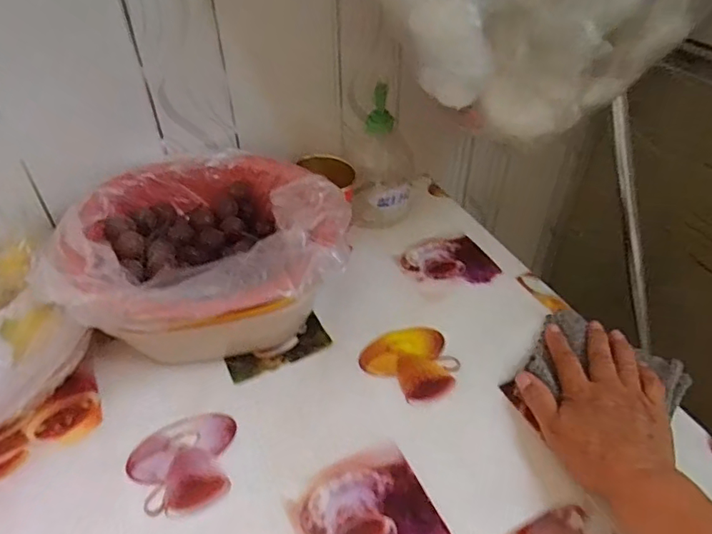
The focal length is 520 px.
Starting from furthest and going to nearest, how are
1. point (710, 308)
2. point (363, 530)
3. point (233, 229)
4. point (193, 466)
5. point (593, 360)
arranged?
point (710, 308) → point (233, 229) → point (593, 360) → point (193, 466) → point (363, 530)

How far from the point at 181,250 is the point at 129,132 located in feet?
0.519

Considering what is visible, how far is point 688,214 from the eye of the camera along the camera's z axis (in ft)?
2.647

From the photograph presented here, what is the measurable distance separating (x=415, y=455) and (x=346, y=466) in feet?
0.185

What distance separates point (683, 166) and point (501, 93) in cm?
50.8

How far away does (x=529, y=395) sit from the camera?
1.449 ft

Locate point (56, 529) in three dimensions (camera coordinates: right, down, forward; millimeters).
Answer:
(-218, 191, 380)

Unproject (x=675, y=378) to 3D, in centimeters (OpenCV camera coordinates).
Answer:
(27.7, 9.6, 45.1)

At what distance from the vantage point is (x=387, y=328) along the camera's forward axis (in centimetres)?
51.7

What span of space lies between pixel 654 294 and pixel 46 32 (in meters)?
0.905

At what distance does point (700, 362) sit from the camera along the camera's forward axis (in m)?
0.795

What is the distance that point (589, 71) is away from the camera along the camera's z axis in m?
0.465

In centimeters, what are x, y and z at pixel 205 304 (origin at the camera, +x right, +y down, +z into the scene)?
(-10.7, 2.7, 37.1)

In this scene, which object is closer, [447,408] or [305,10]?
[447,408]

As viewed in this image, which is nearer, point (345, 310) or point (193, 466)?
point (193, 466)

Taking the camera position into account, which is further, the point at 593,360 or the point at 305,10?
the point at 305,10

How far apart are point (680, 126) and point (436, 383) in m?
0.627

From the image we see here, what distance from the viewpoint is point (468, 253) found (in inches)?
23.39

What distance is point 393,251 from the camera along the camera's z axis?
1.976 ft

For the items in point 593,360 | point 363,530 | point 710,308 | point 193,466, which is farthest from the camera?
point 710,308

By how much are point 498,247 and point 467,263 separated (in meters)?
0.054

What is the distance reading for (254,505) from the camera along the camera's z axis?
39.2cm

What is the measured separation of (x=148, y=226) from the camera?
19.62 inches
